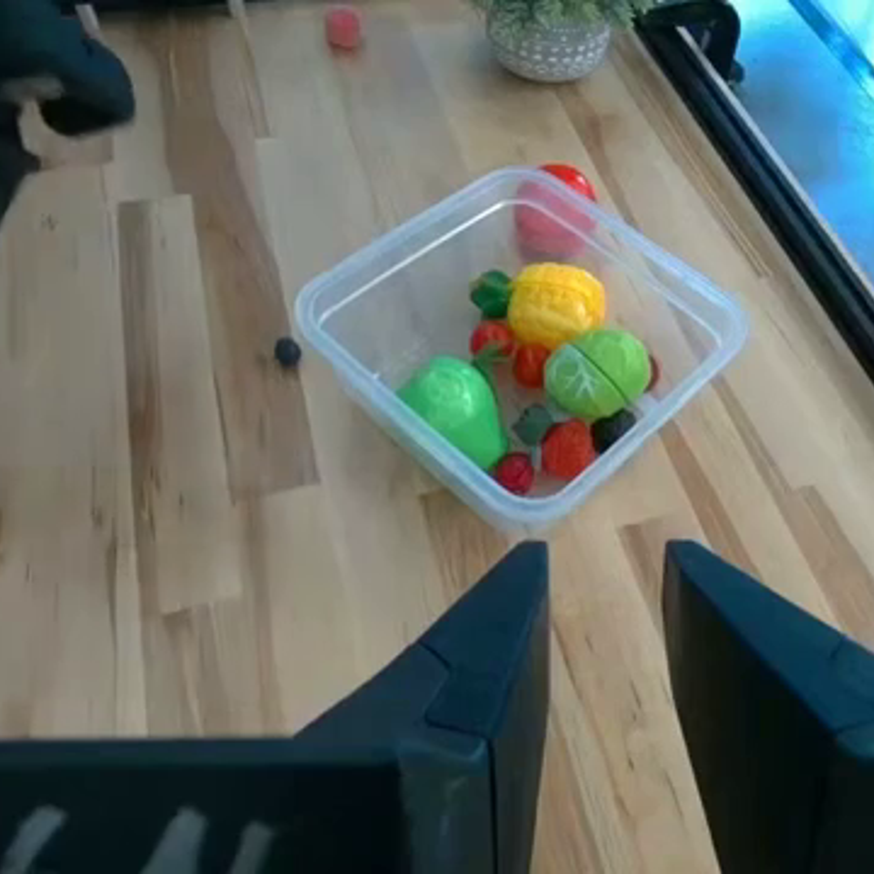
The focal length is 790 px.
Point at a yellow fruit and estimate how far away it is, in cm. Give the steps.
Pixel: (557, 311)
Edges: (510, 297), (603, 315)
Span in pixels = √((603 − 510)² + (315 − 297)²) = 95 px
Actual span ≈ 5.0 cm
Distance = focal length × actual span / span in pixels = 790 × 5.0 / 95 = 41.6 cm
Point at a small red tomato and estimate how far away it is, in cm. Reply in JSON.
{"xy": [530, 362], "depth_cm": 41.8}
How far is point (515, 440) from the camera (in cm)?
41.6
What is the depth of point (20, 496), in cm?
37.6
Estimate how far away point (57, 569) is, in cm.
35.8
